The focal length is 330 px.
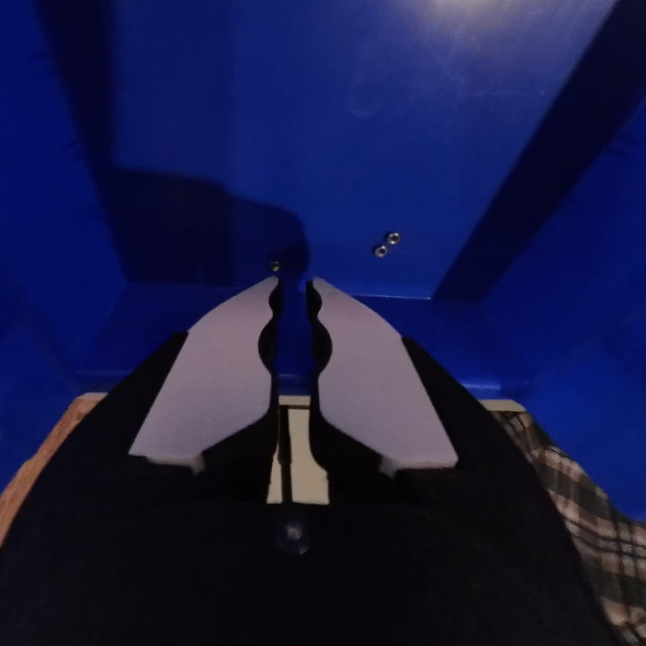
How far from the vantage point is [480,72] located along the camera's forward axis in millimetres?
101

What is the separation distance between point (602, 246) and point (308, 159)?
0.11 m

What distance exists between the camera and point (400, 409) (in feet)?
0.25

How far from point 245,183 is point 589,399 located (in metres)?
0.16

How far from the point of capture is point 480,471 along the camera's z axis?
66 mm

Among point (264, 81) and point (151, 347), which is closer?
point (264, 81)

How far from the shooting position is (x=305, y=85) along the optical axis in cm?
9.7

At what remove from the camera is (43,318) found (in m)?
0.10

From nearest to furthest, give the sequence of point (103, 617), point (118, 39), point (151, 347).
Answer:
point (103, 617), point (118, 39), point (151, 347)

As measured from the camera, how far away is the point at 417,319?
169mm

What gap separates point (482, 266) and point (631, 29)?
8.9cm

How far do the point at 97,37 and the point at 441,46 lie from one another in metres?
0.10

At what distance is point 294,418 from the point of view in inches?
39.89

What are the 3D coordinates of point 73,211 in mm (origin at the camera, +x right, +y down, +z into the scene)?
(-86, -39, 104)

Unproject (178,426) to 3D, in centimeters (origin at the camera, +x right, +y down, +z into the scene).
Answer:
(-3.1, 2.2, 6.7)

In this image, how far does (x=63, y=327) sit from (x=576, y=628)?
144 millimetres

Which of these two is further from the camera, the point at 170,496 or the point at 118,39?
the point at 118,39

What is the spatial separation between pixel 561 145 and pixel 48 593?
176mm

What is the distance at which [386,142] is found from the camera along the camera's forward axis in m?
0.11

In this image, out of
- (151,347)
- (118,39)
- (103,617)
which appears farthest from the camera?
(151,347)

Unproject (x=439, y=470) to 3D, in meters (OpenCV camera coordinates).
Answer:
(0.022, 0.028, 0.066)

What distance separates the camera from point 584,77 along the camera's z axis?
106 millimetres

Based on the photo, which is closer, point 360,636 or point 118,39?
point 360,636
